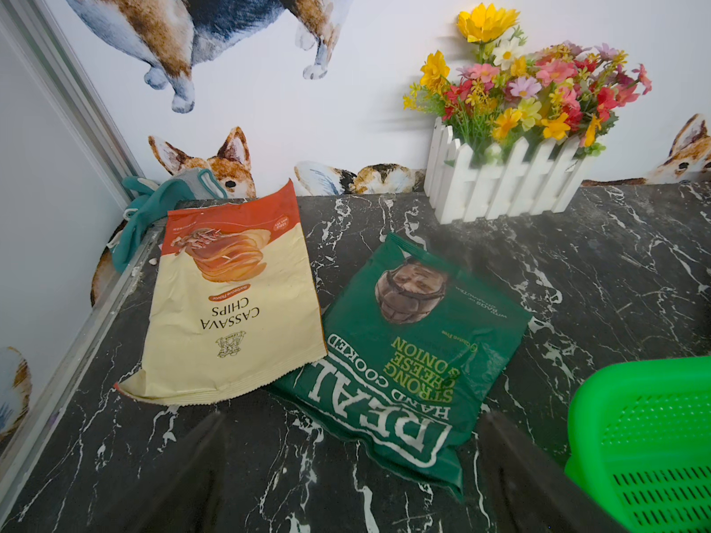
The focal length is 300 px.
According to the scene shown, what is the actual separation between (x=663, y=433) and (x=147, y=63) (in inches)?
25.09

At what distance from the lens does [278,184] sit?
0.514 m

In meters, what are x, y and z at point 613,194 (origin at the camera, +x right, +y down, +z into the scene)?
(0.427, -0.111, 0.486)

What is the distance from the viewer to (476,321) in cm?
29.7

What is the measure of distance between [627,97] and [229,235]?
52.2 centimetres

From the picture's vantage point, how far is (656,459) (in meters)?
0.250

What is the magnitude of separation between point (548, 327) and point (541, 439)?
11.8cm

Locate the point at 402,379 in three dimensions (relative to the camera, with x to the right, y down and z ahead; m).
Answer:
(0.044, 0.097, 0.276)

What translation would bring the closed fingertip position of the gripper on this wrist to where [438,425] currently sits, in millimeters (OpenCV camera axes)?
(59, 59, 121)

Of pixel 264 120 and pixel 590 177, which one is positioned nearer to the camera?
pixel 264 120

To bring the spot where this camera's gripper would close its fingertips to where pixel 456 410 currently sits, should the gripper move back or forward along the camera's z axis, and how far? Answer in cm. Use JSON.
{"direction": "forward", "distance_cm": 14.4}

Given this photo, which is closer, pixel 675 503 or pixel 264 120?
pixel 675 503

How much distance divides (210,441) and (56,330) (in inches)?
16.66

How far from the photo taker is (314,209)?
47.7 centimetres

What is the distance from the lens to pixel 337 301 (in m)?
0.331

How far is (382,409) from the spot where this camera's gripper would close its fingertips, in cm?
15.0

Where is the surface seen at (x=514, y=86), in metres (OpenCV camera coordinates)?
(0.177, -0.188, 0.327)

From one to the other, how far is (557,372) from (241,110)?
1.630 ft

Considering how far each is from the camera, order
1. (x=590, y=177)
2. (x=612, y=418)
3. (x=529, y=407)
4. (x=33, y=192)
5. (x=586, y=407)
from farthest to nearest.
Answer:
(x=590, y=177), (x=33, y=192), (x=529, y=407), (x=612, y=418), (x=586, y=407)

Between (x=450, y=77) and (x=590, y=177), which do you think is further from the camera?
(x=590, y=177)

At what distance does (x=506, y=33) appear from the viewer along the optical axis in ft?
1.147

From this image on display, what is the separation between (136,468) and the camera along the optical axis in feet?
0.855

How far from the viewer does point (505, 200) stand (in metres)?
0.434

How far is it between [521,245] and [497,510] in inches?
15.49

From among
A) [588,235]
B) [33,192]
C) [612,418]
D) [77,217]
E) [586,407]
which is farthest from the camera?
[588,235]

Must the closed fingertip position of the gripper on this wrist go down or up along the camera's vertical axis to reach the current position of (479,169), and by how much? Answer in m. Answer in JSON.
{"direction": "up", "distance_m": 0.167}

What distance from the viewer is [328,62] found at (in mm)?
384
